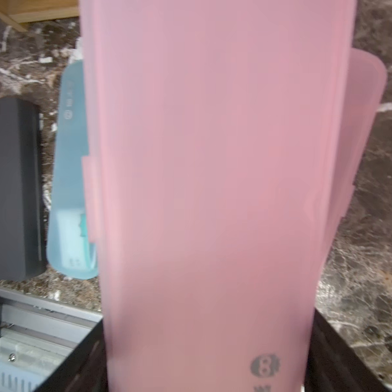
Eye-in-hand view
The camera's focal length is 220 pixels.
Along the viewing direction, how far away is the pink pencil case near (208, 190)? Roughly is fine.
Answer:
The scene depth at the pink pencil case near (208, 190) is 6 cm.
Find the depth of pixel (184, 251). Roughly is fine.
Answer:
The estimated depth of pixel (184, 251) from the camera is 7 cm.
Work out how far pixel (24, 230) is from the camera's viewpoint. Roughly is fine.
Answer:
The range from the camera to pixel (24, 230) is 25 cm.
